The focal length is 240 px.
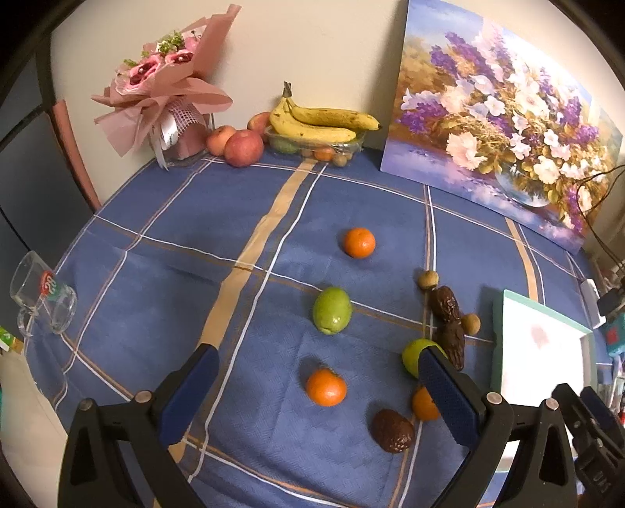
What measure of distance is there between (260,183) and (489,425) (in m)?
0.414

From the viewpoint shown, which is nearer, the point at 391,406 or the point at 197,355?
the point at 197,355

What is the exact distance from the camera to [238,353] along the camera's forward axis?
0.224 m

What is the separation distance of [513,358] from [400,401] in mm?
176

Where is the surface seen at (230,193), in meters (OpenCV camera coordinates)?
(-0.141, -0.135, 0.362)

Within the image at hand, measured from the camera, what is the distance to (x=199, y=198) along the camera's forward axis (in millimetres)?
354

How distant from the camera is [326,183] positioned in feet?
1.254

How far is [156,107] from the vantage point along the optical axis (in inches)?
9.57

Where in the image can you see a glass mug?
[41,299]

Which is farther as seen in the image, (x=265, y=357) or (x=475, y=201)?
(x=475, y=201)

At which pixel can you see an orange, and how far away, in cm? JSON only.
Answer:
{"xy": [326, 388], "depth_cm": 18.4}

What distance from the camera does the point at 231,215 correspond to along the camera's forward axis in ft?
1.087

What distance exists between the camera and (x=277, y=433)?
0.183 metres

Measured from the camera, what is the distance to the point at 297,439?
0.591 feet

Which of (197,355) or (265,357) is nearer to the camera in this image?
(197,355)

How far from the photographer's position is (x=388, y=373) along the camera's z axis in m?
0.219

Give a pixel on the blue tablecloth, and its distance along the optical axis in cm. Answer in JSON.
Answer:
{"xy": [156, 273], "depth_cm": 26.9}

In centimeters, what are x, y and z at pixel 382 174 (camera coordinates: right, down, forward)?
(12.6, -19.1, 41.5)

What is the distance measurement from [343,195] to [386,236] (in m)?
0.101

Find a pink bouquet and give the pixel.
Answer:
[164, 84]

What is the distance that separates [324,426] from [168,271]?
259mm

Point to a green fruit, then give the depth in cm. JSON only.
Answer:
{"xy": [332, 315], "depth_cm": 22.3}
